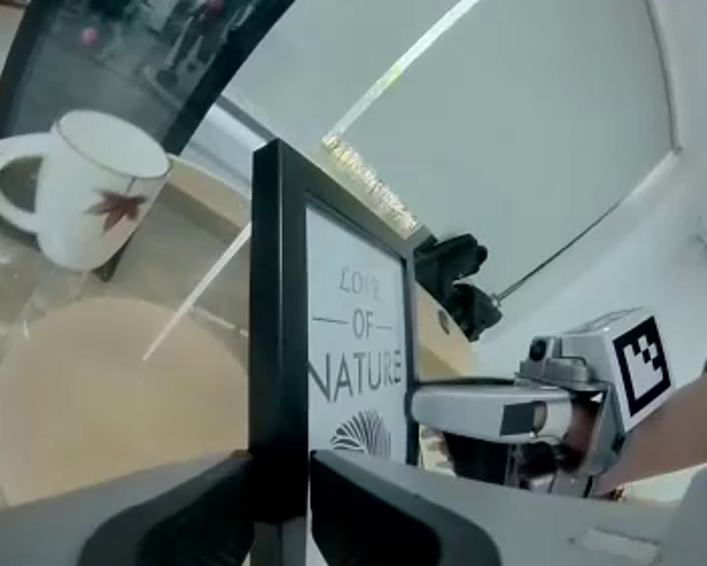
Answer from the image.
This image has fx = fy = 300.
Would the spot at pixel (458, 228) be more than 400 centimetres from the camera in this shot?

no

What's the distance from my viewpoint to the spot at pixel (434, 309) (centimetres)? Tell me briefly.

The estimated depth of the spot at pixel (434, 309) from the camera is 125.5 centimetres.

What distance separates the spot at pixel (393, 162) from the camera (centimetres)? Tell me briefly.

The spot at pixel (393, 162) appears at a camera distance of 138.6 centimetres.

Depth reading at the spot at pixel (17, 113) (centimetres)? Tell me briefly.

The depth of the spot at pixel (17, 113) is 29.9 centimetres.

